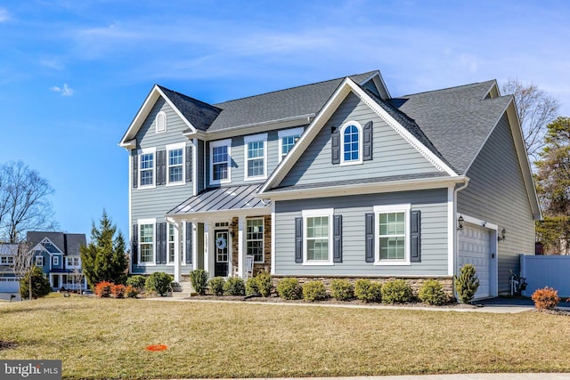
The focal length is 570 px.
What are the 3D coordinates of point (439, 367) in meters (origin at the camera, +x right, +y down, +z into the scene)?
(2.33, 2.69, 8.55)

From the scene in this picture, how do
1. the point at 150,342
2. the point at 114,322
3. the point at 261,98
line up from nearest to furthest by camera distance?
the point at 150,342
the point at 114,322
the point at 261,98

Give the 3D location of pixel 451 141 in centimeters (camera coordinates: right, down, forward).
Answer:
(516, -152, 1759)

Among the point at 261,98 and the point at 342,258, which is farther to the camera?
the point at 261,98

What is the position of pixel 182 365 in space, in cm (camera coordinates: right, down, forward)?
(-161, 275, 888)

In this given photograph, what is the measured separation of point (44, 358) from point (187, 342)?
8.01 ft

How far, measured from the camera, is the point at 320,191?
1795 centimetres

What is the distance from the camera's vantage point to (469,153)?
16.6 meters

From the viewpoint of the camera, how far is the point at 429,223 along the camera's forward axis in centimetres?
1608

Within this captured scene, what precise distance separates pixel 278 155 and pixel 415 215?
740 centimetres

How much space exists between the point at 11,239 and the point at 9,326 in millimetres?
46508

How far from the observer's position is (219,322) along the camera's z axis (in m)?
12.6

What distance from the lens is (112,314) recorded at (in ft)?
47.6

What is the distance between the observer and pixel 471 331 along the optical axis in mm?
11180

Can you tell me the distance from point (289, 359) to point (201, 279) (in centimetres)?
1151

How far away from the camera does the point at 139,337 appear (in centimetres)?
1110

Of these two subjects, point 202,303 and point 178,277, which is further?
point 178,277

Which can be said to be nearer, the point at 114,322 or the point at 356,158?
the point at 114,322

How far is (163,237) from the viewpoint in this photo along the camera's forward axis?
24.4 m

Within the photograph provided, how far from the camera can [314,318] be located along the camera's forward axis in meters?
13.0

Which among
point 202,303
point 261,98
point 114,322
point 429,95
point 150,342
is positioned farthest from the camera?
point 261,98

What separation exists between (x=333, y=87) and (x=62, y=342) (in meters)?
16.0

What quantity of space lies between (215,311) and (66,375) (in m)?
6.58
